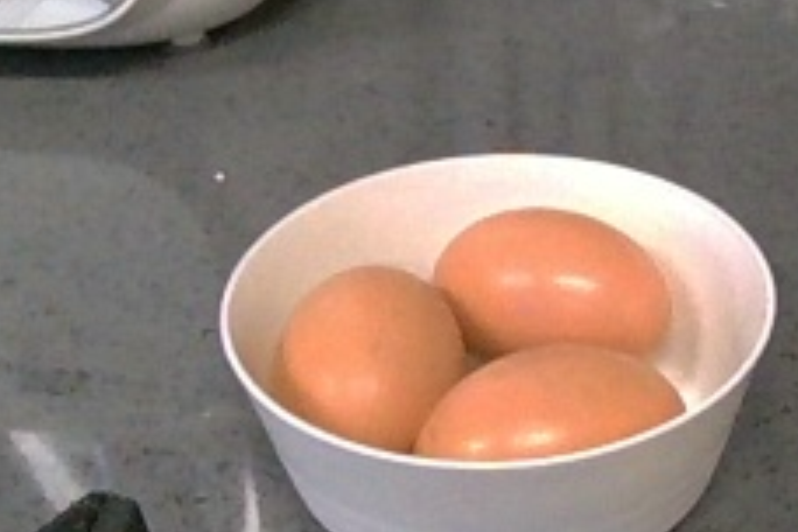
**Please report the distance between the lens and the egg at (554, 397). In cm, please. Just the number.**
27.7

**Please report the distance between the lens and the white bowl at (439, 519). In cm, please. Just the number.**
26.6

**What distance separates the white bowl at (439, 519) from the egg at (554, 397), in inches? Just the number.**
1.3

